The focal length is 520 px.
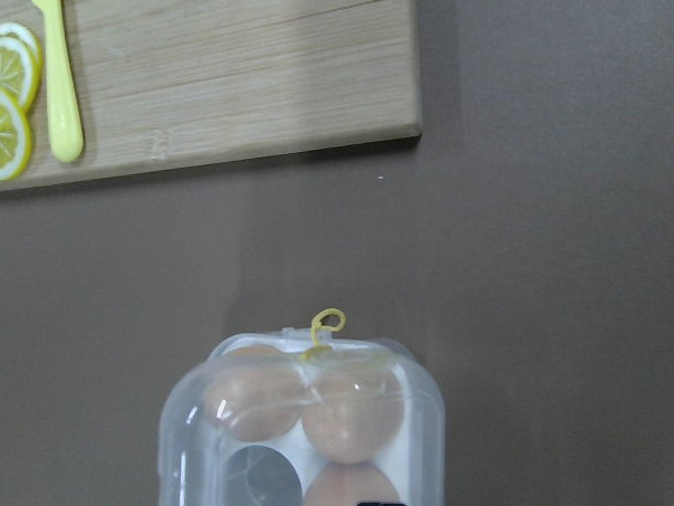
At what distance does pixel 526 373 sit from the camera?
0.770 ft

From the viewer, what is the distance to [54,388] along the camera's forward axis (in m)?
0.326

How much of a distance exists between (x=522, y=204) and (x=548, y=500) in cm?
13.3

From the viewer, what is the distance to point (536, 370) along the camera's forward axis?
0.766ft

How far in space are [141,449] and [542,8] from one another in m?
0.317

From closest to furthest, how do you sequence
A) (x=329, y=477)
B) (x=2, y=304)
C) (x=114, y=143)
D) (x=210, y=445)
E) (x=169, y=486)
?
1. (x=329, y=477)
2. (x=210, y=445)
3. (x=169, y=486)
4. (x=114, y=143)
5. (x=2, y=304)

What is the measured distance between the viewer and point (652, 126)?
0.222 meters

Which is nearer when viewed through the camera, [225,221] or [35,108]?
[225,221]

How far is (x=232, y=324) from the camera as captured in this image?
0.285m

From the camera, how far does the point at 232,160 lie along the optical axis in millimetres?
284

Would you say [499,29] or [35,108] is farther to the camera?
[35,108]

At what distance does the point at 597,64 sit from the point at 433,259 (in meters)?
0.114

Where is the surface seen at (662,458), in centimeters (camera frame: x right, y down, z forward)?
(13.6, 8.6, 21.6)

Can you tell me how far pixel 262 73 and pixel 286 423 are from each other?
0.173 m

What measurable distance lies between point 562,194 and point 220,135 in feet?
0.566

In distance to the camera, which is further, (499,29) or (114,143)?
(114,143)

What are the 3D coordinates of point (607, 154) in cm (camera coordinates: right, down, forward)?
(11.9, -4.3, 22.7)

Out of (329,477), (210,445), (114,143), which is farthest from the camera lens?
(114,143)

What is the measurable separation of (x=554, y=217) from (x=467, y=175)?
4.4cm

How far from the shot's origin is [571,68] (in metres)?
0.233

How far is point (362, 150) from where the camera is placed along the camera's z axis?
264mm

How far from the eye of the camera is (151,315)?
0.997 feet

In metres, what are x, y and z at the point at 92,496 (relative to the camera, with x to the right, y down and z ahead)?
(-0.149, 0.148, 0.313)
